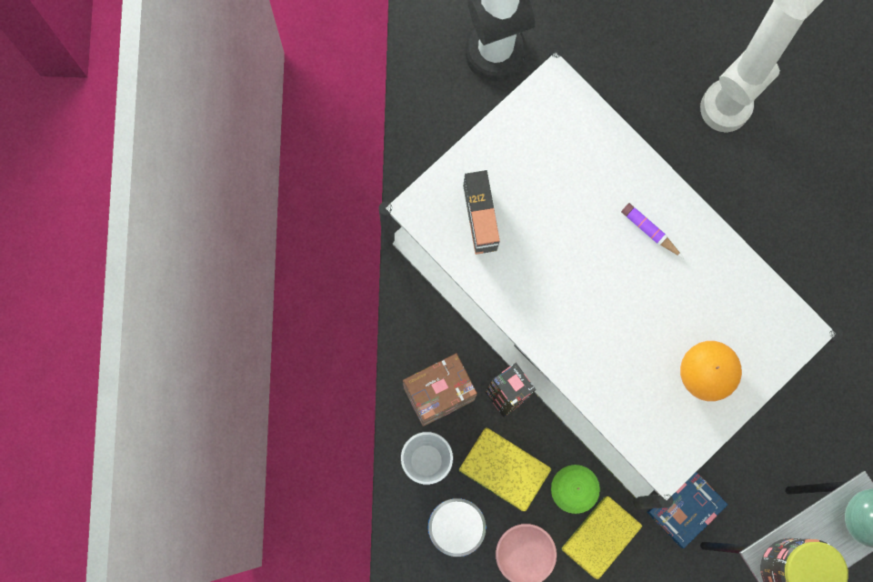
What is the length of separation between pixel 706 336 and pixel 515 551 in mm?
408

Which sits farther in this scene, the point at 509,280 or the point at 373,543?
the point at 373,543

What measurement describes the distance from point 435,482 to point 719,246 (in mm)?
478

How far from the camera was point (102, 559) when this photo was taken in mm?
1415

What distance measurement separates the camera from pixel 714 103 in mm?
2007

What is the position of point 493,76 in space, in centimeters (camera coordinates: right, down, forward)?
(8.1, -30.4, 201.9)

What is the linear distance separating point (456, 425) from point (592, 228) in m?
0.356

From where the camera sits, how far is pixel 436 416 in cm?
189.9

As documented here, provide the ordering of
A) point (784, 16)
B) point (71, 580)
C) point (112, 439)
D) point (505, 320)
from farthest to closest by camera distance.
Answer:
point (71, 580), point (505, 320), point (784, 16), point (112, 439)

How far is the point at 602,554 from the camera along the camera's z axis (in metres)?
1.905

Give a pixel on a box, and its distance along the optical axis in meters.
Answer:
(509,389), 1.782 meters

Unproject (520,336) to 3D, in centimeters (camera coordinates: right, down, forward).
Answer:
(10.5, 5.7, 177.4)

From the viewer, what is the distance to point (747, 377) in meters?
1.769

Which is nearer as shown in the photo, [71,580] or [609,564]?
[609,564]

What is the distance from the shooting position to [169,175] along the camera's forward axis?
1.699m

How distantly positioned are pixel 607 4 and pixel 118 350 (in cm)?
96.6

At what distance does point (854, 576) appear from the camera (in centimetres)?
194.0

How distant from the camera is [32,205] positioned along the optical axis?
9.659 feet
